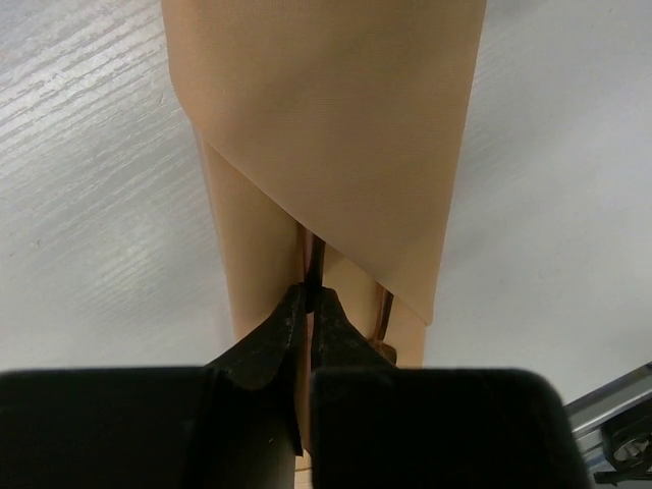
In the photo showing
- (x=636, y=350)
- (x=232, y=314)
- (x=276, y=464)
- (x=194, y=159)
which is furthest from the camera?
(x=636, y=350)

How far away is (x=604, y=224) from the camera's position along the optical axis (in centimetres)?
19.4

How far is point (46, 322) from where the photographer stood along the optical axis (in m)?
0.15

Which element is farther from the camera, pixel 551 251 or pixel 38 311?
pixel 551 251

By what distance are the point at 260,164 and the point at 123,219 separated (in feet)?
0.18

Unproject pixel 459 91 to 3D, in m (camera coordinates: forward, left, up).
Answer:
(0.134, -0.044, 0.054)

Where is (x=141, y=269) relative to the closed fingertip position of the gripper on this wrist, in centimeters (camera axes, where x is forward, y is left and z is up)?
(0.2, 6.6, 0.9)

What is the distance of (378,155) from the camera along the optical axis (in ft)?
0.43

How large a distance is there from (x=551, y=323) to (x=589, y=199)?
0.08 meters

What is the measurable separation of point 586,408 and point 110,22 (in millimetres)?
342

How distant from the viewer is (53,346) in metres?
0.16

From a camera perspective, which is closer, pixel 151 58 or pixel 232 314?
pixel 151 58

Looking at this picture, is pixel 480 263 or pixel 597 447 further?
pixel 597 447

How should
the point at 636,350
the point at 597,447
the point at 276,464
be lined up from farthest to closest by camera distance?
the point at 597,447
the point at 636,350
the point at 276,464

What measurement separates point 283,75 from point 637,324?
0.26 m

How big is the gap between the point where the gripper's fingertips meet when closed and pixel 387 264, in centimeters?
3.0

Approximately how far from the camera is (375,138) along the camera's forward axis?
0.13m

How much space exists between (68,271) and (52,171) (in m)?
0.04

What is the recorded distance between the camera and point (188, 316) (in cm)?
16.7

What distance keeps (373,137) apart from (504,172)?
6.9 centimetres

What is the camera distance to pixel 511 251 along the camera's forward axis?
0.620 ft

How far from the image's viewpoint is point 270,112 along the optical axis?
119mm

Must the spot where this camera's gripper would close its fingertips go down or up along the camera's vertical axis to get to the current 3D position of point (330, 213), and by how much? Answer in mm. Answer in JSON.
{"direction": "up", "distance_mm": 29}

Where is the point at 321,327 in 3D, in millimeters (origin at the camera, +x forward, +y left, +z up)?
(100, 2, -19)

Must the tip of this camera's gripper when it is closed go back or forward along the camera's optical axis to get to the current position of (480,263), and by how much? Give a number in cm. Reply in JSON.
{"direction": "forward", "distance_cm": 3.9}

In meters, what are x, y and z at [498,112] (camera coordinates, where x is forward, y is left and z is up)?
(0.151, -0.065, 0.053)

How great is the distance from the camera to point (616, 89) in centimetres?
15.7
